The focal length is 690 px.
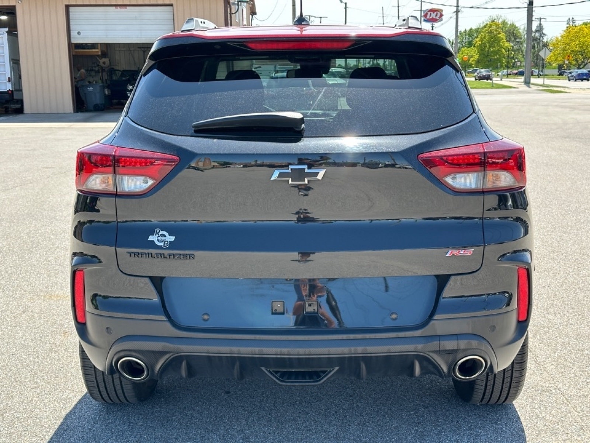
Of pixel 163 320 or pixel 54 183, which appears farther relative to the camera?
pixel 54 183

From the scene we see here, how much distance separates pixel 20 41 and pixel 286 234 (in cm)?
2701

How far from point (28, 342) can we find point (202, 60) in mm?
2336

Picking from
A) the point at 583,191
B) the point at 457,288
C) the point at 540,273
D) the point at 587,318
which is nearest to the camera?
the point at 457,288

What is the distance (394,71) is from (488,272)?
0.94 metres

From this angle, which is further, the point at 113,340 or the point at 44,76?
the point at 44,76

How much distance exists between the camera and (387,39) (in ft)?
9.70

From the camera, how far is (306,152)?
268 centimetres

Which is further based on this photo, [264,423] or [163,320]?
[264,423]

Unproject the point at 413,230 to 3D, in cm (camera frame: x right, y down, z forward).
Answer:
(46, 3, 269)

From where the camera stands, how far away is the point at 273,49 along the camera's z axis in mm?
2973

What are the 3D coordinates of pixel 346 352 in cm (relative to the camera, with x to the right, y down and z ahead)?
(20, 51, 271)

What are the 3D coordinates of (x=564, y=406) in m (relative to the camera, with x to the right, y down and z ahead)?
(1.33, 0.91, 3.42)

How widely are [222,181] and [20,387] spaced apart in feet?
6.09

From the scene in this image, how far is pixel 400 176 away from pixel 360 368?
0.78 m

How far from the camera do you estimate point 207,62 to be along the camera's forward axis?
304cm

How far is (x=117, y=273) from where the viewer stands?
278cm

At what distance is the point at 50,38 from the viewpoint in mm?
26719

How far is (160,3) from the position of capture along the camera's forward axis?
2628 centimetres

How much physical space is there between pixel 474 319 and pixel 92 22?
88.0 ft

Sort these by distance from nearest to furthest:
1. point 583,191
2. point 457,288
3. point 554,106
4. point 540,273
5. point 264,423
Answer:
point 457,288, point 264,423, point 540,273, point 583,191, point 554,106

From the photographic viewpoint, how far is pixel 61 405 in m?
3.49

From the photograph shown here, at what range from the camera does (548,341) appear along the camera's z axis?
4.31m
